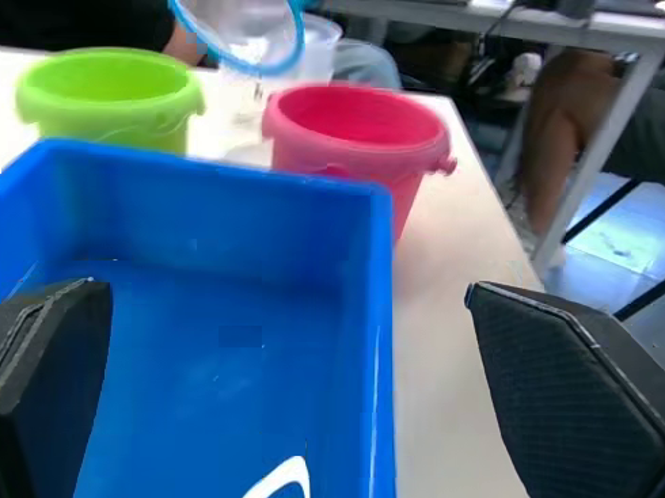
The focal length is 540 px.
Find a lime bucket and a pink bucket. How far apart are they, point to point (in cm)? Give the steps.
Lime bucket: at (59, 101), depth ≈ 32.7 cm
Pink bucket: at (392, 149), depth ≈ 31.3 cm
Difference across the image ≈ 20.5 cm
Depth difference = 32.7 − 31.3 = 1.4 cm
Straight-line distance = √(difference across the image² + depth difference²) = √(20.5² + 1.4²) = 20.5 cm
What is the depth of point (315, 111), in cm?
38.9
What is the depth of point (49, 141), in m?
0.30
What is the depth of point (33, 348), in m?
0.06
